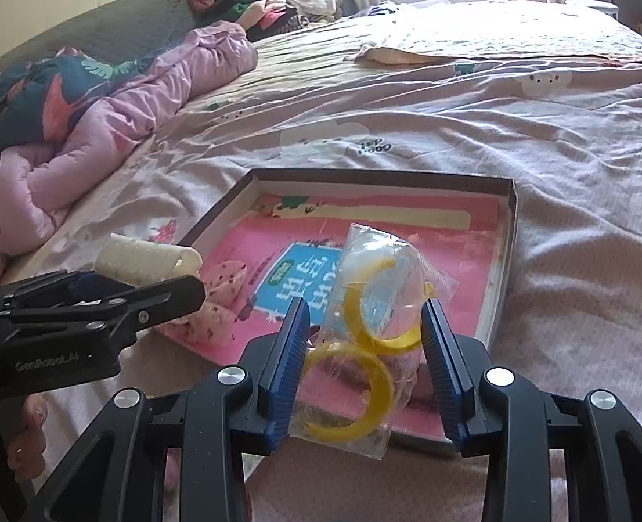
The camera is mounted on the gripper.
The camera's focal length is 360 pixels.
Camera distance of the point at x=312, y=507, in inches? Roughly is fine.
about 7 in
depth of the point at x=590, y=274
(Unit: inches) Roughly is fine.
about 8 in
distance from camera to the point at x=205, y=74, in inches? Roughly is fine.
about 40 in
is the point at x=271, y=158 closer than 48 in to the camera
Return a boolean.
true
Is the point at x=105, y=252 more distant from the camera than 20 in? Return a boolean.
false
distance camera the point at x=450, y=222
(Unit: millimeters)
about 306 mm
